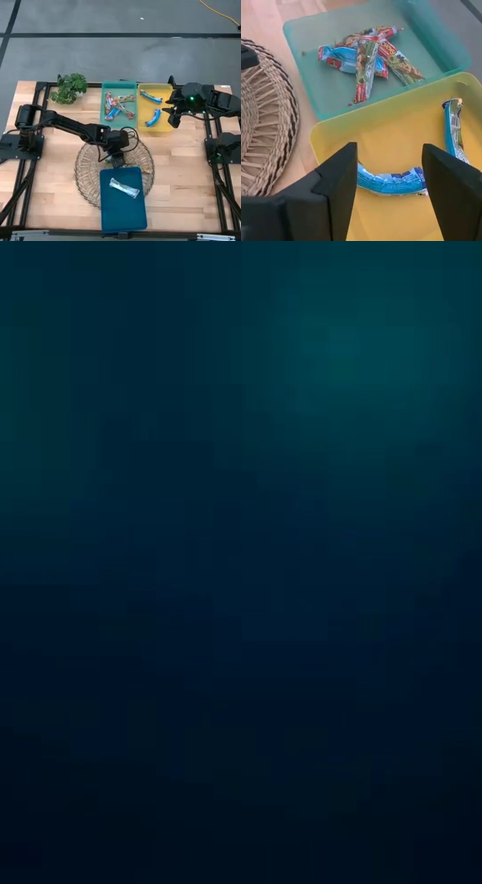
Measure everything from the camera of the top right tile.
the green tray at x=424, y=27 camera depth: 0.41 m
required lateral move for the green tray at x=424, y=27: right
Tool tip up/down in camera frame to the green tray at x=424, y=27: up
